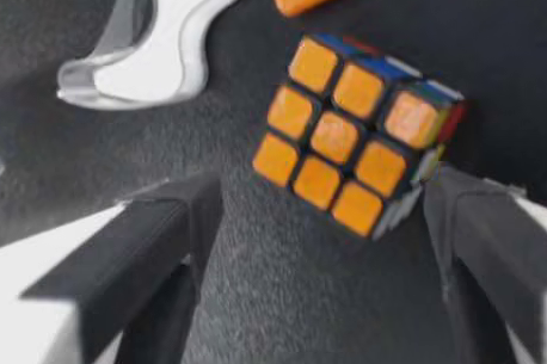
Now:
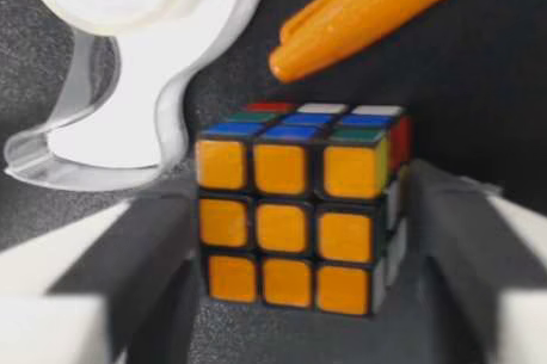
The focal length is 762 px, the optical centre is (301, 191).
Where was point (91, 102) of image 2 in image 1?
[132, 42]
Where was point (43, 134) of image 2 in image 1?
[91, 70]
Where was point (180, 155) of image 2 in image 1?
[201, 86]
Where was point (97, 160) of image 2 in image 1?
[133, 92]
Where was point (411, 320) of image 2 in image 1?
[391, 231]
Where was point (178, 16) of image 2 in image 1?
out of view
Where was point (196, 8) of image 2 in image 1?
out of view
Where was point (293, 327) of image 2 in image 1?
[289, 241]
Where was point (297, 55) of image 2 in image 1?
out of view
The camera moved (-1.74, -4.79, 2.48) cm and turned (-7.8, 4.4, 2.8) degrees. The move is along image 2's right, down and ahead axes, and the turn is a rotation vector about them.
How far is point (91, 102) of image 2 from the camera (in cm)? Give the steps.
In image 1: (132, 42)
Lens distortion: small
Corrected for the turn = (132, 42) rotated by (7.8, -4.4, -2.8) degrees = (52, -63)
Parallax in y = -63 - 102 = -165 px
Pixels from centre = -63 - 191 = -254 px
Depth = (focal length × move down - pixels from centre × move ahead) / parallax = (762 × (-4.79) - (-254) × 2.48) / (-165) = (-3649.98 - (-629.92)) / (-165) = -3020.06 / (-165) = 18.3 cm
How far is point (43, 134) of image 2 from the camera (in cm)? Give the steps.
In image 1: (91, 70)
Lens distortion: small
Corrected for the turn = (91, 70) rotated by (7.8, -4.4, -2.8) degrees = (10, -31)
Parallax in y = -31 - 134 = -165 px
Pixels from centre = -31 - 191 = -222 px
Depth = (focal length × move down - pixels from centre × move ahead) / parallax = (762 × (-4.79) - (-222) × 2.48) / (-165) = (-3649.98 - (-550.56)) / (-165) = -3099.42 / (-165) = 18.8 cm
